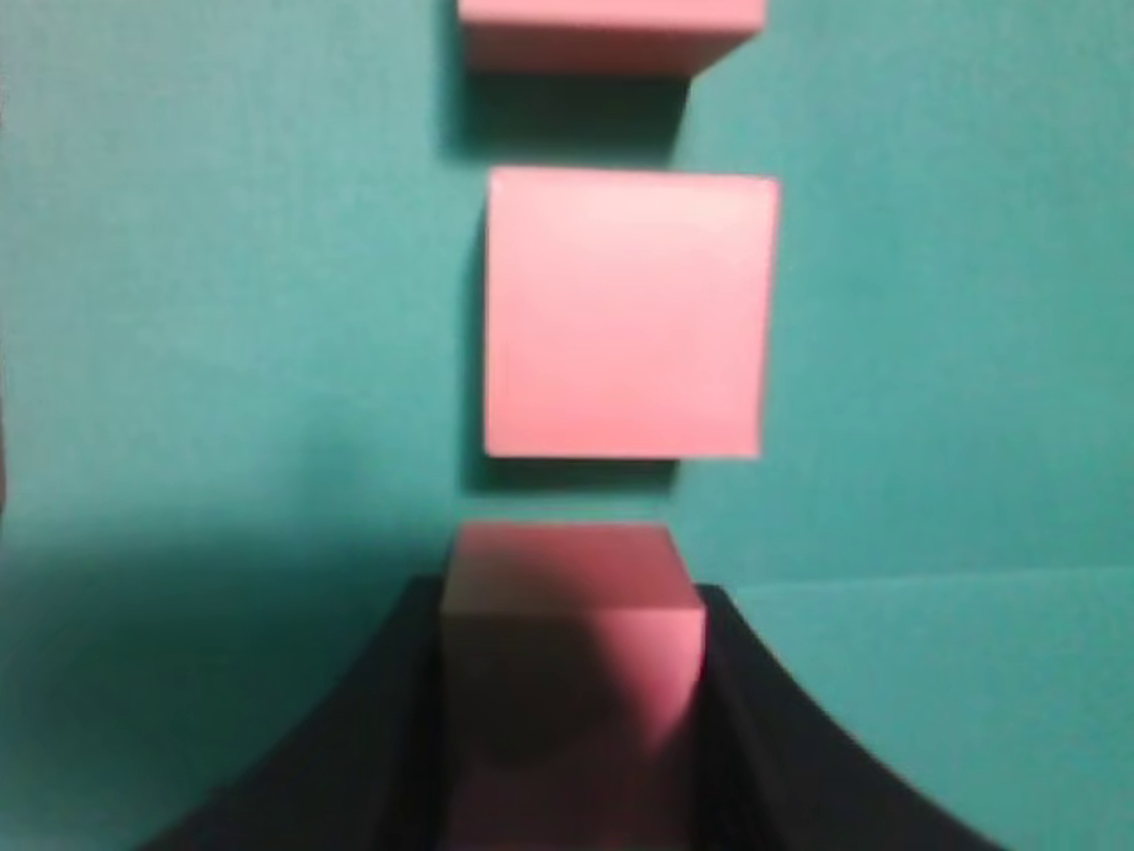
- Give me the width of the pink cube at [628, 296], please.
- The real-world width of the pink cube at [628, 296] is close to 3.0 cm.
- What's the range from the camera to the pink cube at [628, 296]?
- The pink cube at [628, 296] lies at roughly 9.0 cm from the camera.
